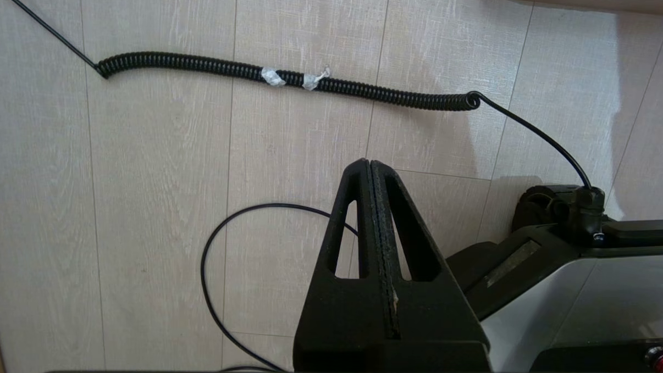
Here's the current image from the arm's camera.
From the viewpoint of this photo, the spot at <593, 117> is 54 cm away.
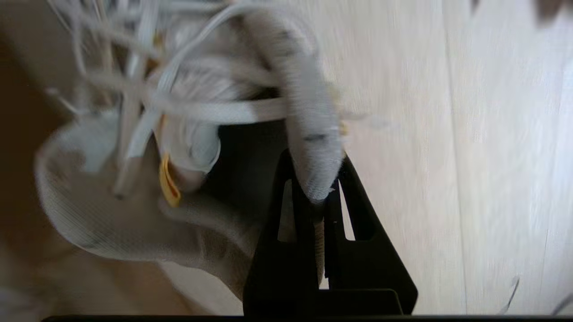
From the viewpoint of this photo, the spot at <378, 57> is 27 cm away.
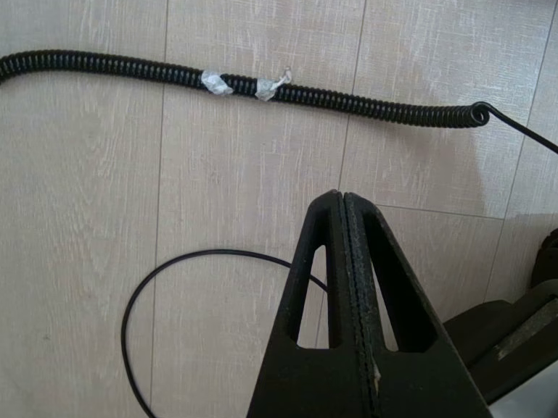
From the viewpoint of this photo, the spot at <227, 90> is 51 cm away.
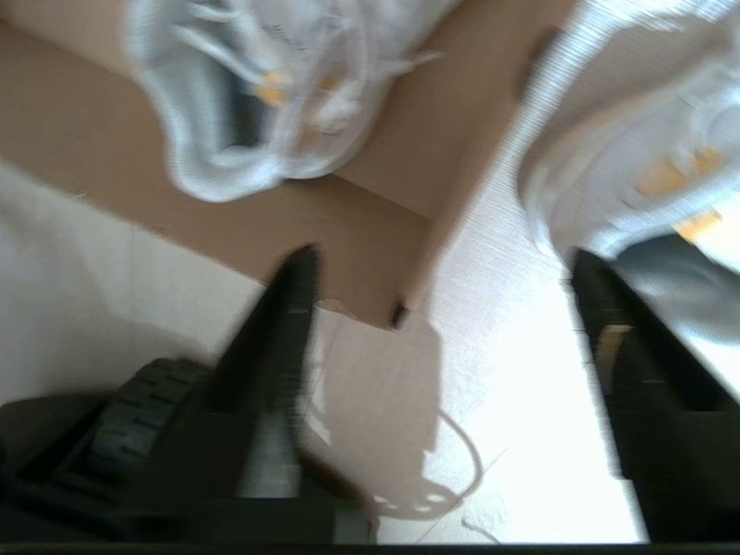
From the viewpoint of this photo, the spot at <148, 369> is 49 cm away.
